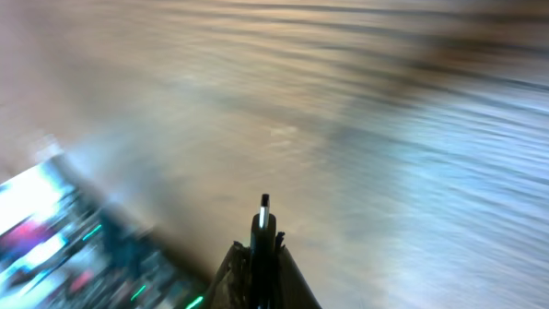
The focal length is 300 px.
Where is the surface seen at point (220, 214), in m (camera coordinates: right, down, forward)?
(-0.040, 0.044, 0.220)

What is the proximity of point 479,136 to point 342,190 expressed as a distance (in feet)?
0.187

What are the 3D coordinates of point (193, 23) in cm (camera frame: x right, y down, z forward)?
(-3.2, -5.3, 11.9)

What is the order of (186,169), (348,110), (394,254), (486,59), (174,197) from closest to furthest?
(486,59)
(348,110)
(394,254)
(186,169)
(174,197)

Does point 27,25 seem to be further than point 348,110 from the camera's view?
Yes

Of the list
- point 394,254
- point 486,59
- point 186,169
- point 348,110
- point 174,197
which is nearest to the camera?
point 486,59

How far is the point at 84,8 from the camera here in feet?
0.516

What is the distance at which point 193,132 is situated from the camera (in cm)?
17.0

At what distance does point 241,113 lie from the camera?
136mm

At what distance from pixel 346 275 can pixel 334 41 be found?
13.1cm

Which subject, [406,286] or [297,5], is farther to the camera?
[406,286]

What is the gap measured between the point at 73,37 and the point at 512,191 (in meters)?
0.235

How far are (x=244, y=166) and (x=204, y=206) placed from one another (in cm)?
8.3

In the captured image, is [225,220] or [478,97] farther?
[225,220]

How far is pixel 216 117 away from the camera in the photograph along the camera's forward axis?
14.8 centimetres

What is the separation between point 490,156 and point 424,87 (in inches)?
1.06

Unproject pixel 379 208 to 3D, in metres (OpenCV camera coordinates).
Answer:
(0.043, 0.022, 0.123)

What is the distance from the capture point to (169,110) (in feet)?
0.560

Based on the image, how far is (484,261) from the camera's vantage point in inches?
4.25

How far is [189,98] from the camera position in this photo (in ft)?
0.498

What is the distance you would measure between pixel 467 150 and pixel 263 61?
0.072 metres

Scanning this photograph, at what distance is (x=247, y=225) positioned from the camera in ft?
0.671

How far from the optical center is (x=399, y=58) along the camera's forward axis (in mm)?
83
